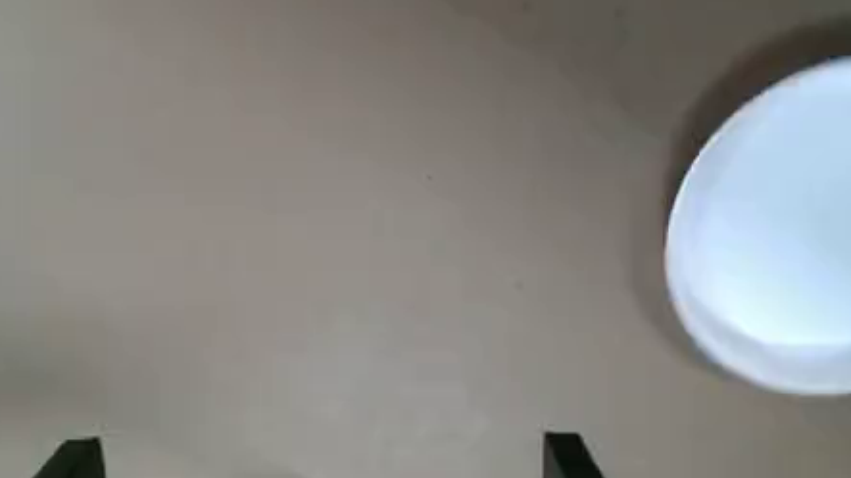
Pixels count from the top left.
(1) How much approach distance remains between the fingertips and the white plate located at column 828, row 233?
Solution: approximately 24.5 centimeters
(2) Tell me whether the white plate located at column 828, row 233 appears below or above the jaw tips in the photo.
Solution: above
